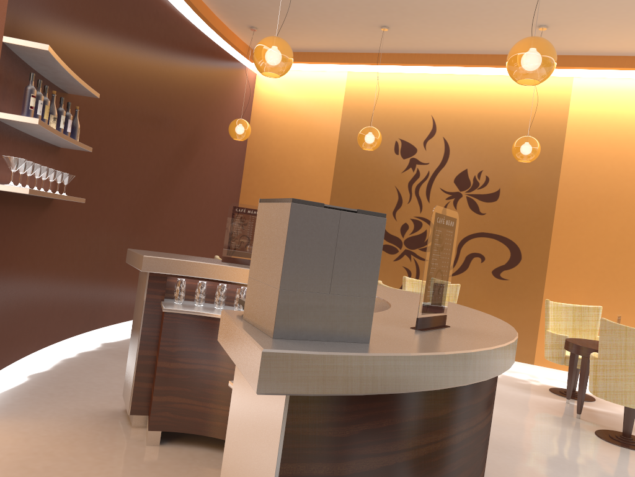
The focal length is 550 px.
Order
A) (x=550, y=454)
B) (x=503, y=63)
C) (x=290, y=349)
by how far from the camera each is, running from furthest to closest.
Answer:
1. (x=503, y=63)
2. (x=550, y=454)
3. (x=290, y=349)

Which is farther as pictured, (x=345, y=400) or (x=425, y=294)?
(x=425, y=294)

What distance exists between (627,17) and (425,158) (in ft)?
9.64

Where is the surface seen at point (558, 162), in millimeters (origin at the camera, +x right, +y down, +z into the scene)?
(3140, -990, 7167)

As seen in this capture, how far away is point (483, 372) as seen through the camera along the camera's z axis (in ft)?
5.30

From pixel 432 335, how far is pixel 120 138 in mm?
4790

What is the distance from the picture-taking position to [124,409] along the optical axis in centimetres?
379

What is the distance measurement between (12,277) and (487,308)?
5.68 meters

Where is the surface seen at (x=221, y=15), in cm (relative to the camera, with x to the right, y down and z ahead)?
(-123, -285, 705)

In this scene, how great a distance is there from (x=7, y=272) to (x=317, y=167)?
515 cm

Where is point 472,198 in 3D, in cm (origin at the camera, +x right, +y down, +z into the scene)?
(212, -55, 752)

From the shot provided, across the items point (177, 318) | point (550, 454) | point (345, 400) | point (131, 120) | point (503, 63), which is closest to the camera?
point (345, 400)

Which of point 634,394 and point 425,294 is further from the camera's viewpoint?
point 634,394

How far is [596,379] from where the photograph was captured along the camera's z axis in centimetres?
463

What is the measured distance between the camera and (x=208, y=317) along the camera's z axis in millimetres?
3293

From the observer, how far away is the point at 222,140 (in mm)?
8028

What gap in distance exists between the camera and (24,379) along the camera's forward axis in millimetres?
4140

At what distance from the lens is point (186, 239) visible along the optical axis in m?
7.46

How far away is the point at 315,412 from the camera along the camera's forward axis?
4.28ft

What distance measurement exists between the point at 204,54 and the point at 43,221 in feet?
12.4

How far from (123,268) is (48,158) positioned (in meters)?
2.05

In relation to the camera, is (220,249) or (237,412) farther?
(220,249)

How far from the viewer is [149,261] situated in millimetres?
3396
